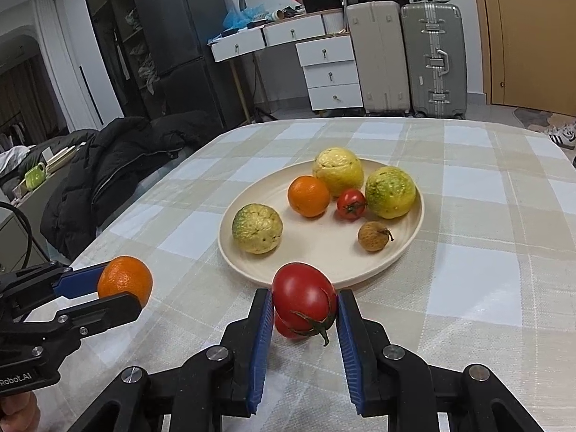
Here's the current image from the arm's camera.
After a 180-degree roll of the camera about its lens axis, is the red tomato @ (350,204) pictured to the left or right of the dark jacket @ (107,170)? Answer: Left
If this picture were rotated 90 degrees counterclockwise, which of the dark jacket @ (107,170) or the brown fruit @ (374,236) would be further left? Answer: The dark jacket
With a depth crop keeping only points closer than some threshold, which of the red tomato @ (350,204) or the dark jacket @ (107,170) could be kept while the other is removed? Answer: The red tomato
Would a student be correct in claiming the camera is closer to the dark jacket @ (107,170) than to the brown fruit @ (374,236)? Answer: No
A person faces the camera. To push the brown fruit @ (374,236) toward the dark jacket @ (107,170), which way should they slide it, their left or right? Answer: Right
